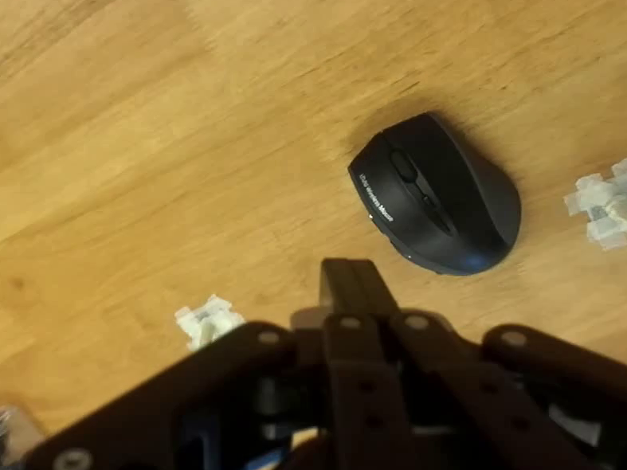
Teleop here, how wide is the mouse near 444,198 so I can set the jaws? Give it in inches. About 2.7 in across.
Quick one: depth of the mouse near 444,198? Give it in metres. Estimated at 0.306 m.
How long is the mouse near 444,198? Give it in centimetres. About 10.0 cm.
